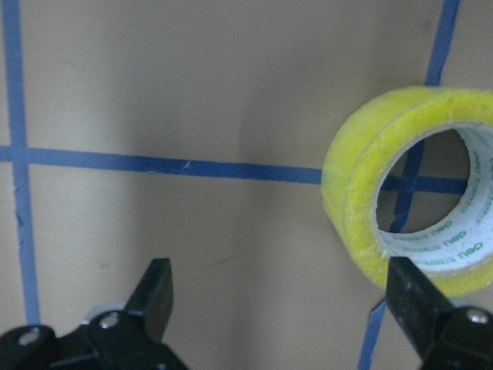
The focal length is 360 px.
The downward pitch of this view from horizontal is 74 deg.
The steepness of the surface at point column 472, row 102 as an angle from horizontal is 3 deg.
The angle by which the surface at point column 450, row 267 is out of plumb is 15 deg.
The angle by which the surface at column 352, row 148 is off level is 89 deg.
